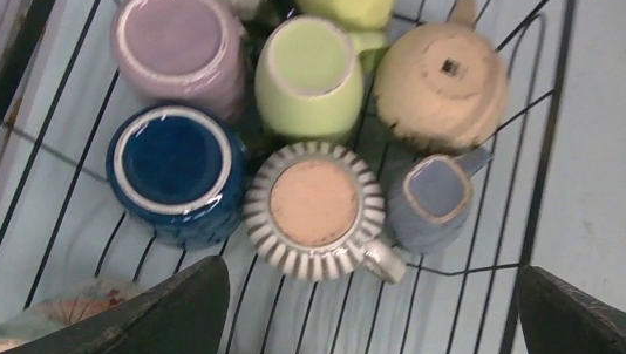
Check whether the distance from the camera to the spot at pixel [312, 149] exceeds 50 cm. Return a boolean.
False
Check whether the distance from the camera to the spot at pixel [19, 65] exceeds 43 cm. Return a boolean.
False
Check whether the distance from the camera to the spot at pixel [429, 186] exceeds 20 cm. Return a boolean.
True
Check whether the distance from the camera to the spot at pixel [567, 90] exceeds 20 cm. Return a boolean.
True
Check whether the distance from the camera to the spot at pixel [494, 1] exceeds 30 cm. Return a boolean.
True
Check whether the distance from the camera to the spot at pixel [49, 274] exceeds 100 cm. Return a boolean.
False
